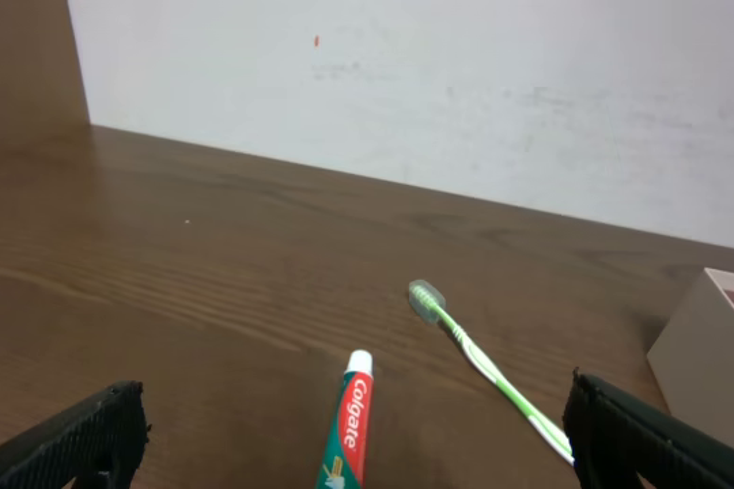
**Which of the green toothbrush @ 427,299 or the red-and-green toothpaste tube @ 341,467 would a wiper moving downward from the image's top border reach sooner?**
the green toothbrush

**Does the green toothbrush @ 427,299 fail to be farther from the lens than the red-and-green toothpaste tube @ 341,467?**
no

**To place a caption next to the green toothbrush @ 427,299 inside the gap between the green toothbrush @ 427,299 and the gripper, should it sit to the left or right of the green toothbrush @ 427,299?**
left

